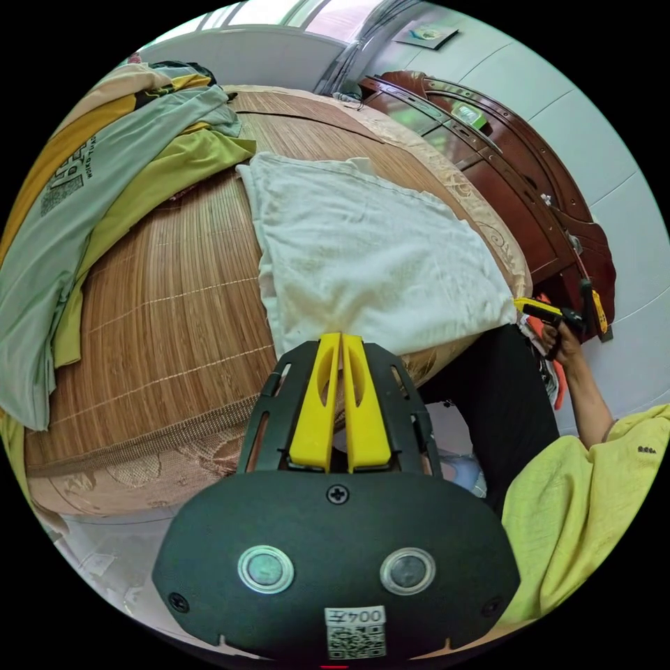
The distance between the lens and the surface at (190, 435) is 14.1 centimeters.
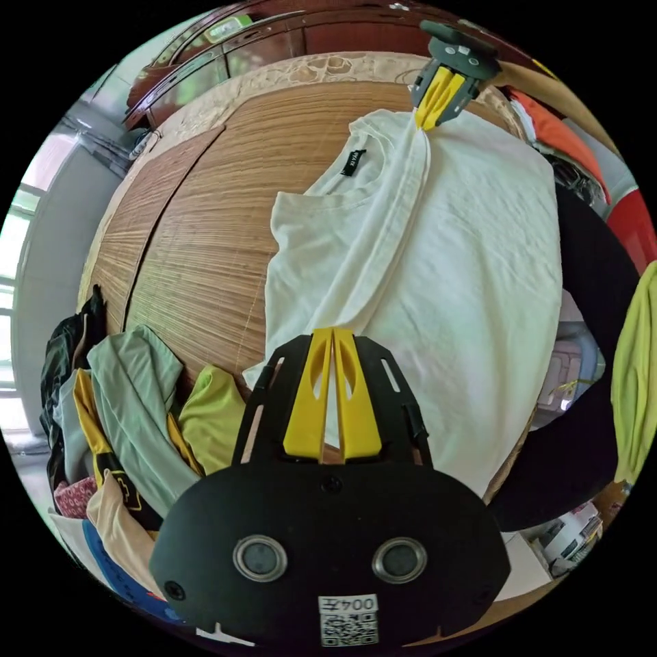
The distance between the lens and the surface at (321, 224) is 26.8 centimeters.
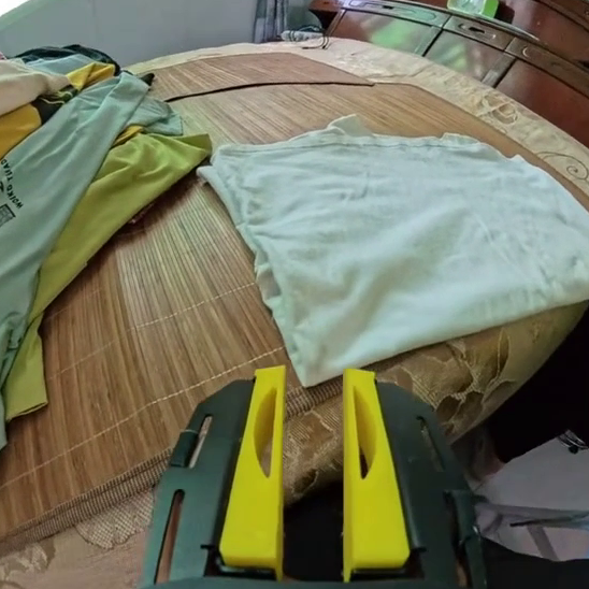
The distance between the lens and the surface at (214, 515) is 5.8 centimeters.
